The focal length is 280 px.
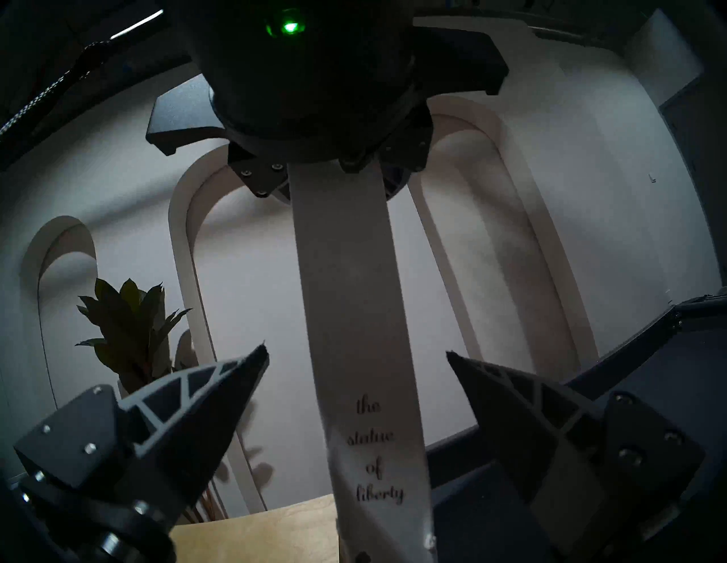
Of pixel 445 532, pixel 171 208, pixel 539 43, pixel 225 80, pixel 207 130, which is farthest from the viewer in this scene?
pixel 539 43

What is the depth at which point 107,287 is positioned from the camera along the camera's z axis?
97.0 cm

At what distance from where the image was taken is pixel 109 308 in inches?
38.57

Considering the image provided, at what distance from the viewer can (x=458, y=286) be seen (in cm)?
161.8

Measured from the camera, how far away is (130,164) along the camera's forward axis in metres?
1.40

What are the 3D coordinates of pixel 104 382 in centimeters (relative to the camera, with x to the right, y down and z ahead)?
(-152.6, 60.0, 137.6)

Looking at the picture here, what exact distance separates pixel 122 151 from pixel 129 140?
8.4 cm

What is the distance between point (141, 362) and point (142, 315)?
0.709 ft

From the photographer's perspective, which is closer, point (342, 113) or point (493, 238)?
point (342, 113)

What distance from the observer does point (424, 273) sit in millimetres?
1419

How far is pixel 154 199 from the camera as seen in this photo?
1.38 meters

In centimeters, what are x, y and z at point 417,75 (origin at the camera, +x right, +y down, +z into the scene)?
(1.9, -7.0, 8.6)

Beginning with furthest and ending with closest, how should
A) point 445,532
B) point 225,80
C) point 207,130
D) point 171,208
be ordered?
1. point 171,208
2. point 445,532
3. point 207,130
4. point 225,80

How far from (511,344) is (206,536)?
5.507ft

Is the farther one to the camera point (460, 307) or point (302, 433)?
point (460, 307)

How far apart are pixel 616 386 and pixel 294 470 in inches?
61.41

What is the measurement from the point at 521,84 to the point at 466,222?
3.753ft

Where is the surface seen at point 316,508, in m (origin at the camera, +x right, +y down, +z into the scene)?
(-0.077, 0.404, 0.443)

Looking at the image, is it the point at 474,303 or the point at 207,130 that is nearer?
the point at 207,130

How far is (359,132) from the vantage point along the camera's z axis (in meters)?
0.09

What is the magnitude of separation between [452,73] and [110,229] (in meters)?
1.91

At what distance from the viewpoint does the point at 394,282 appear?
11.0cm

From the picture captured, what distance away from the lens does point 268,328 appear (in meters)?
1.51
